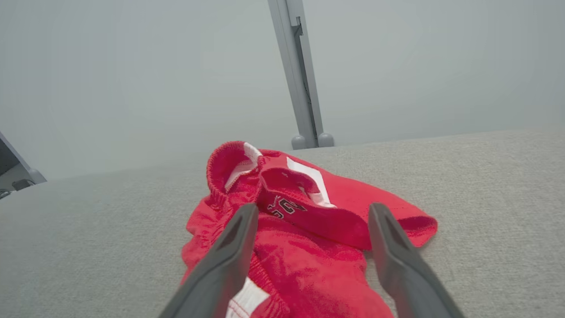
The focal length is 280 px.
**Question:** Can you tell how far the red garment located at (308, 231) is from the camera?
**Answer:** 19.9 cm

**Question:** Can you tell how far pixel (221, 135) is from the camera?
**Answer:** 77.5 cm

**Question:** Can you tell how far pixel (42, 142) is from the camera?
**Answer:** 92.1 cm

